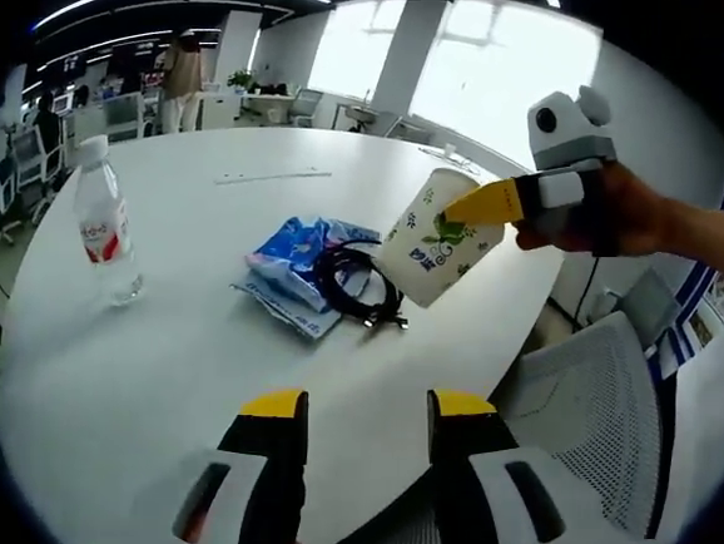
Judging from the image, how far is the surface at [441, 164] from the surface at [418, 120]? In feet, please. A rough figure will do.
6
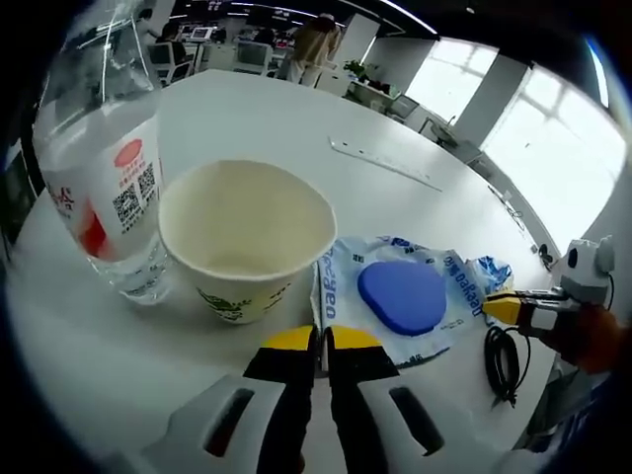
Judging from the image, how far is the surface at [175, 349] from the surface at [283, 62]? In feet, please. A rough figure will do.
9
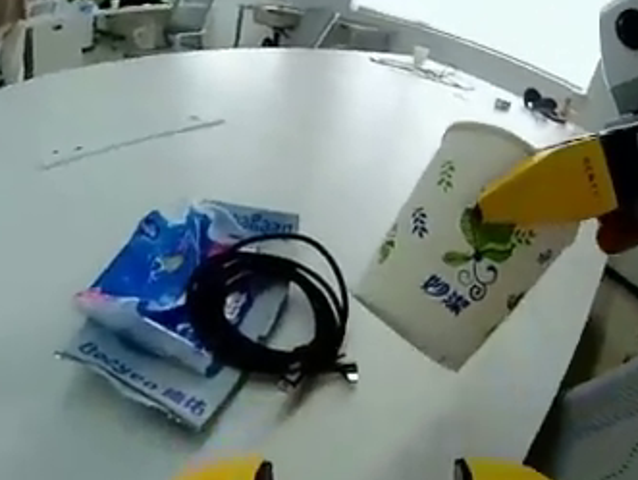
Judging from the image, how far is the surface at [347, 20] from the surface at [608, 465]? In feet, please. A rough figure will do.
10
